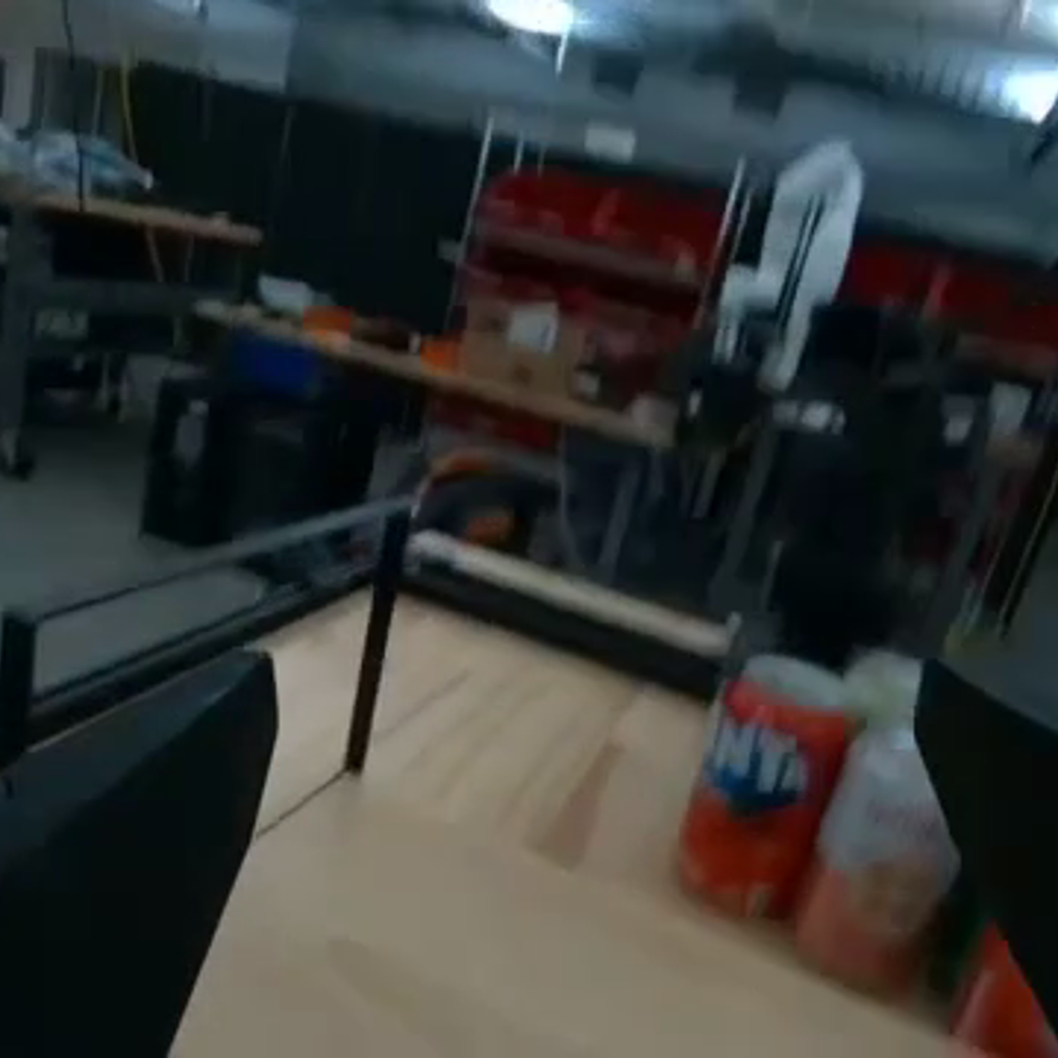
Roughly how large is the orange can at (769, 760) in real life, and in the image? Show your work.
Real size ≈ 13.0 cm
Edges: (718, 904), (805, 663)
Size in the image = √((805 − 718)² + (904 − 663)²) = 256 px
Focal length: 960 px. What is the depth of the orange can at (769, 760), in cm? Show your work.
Distance = focal length × real size ÷ size in the image = 960 × 13.0 ÷ 256 = 48.8 cm
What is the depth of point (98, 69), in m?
4.252
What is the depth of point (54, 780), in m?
0.072
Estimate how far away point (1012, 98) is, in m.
3.757
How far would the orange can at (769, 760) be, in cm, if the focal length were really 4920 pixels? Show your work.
Distance = focal length × real size ÷ size in the image = 4920 × 13.0 ÷ 256 = 249.8 cm
